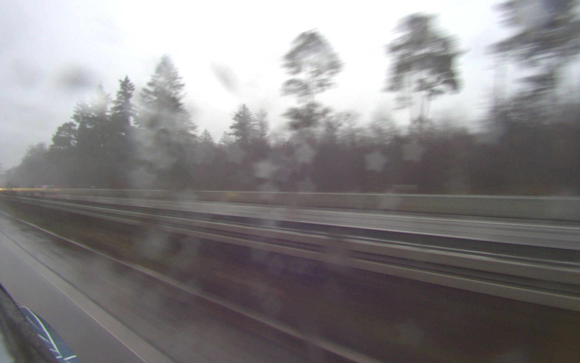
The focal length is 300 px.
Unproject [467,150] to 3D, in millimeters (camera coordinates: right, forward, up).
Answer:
(14130, 24307, 2380)

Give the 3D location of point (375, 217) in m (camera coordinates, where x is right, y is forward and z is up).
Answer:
(0.99, 3.51, -0.40)

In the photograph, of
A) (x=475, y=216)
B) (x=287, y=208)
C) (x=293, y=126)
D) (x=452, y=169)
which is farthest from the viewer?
(x=293, y=126)

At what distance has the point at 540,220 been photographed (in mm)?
2529

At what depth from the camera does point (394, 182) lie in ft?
11.0

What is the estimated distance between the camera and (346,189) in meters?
3.75

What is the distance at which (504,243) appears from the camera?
9.44 feet

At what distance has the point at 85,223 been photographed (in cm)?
1084

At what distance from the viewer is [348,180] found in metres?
3.69

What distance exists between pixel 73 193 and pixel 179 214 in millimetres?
6644

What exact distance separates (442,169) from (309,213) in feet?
84.5

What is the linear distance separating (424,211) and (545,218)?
0.93 metres

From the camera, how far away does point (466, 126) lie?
2423 centimetres

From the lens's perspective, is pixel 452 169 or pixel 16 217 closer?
pixel 16 217

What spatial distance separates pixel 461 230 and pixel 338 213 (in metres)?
1.35

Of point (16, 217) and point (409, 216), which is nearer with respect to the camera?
point (409, 216)

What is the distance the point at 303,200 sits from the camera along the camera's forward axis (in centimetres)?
412

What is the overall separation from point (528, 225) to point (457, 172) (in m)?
26.5

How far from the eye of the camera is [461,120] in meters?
24.3

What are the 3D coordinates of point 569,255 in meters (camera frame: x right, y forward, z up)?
(2.59, 2.85, -0.67)

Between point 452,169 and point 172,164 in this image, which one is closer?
point 452,169

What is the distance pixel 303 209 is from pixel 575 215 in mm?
2627

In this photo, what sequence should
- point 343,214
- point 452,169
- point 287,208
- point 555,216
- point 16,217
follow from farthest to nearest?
point 452,169 → point 16,217 → point 287,208 → point 343,214 → point 555,216
